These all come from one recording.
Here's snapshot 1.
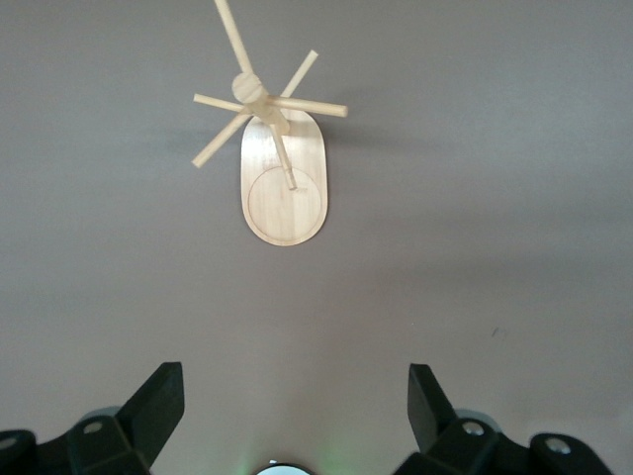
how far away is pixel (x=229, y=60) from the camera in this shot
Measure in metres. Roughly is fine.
0.59 metres.
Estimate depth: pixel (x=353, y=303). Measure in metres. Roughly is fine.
0.66 metres.
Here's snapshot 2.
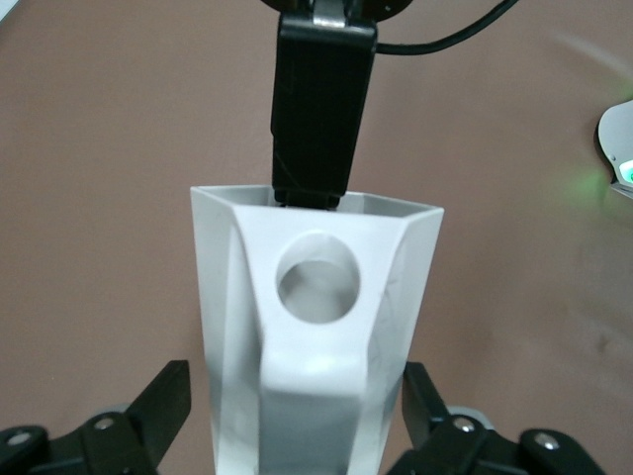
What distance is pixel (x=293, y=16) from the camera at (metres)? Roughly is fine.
0.14 metres.
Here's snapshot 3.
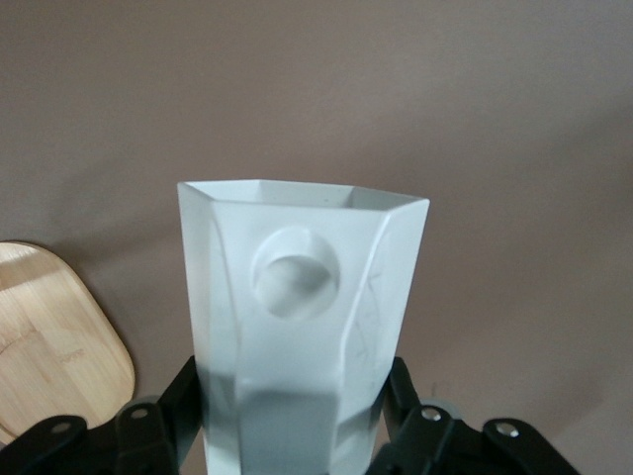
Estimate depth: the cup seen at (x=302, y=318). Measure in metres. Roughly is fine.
0.11 metres.
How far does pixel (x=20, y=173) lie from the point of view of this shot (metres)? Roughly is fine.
0.36 metres.
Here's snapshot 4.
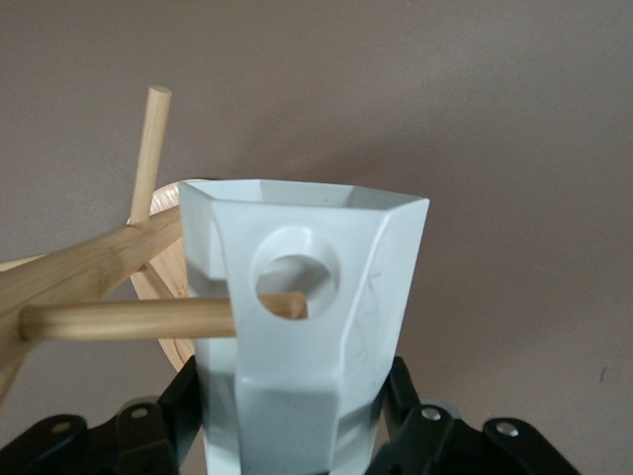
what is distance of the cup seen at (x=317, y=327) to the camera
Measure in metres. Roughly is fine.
0.10 metres.
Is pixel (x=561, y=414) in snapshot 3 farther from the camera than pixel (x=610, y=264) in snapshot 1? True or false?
False.
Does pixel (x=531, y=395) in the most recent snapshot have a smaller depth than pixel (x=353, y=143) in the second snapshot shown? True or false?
False.
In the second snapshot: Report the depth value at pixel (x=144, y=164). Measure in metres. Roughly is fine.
0.54 metres.
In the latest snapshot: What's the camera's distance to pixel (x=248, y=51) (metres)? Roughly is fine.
0.33 metres.
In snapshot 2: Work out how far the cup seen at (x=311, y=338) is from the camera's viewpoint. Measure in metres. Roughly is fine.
0.11 metres.
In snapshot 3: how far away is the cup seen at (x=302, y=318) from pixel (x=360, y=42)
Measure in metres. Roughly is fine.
0.40 metres.
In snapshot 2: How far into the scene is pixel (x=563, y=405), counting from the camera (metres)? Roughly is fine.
0.57 metres.
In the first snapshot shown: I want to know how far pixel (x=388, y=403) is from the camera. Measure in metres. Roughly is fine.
0.69 metres.
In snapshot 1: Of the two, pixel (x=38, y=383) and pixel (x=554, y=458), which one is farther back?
Pixel (x=38, y=383).
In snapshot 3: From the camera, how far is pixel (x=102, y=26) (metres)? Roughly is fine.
0.36 metres.
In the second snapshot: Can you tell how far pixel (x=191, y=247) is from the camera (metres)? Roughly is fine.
0.53 metres.
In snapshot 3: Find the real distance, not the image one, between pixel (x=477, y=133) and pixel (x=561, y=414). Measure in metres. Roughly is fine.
0.42 metres.
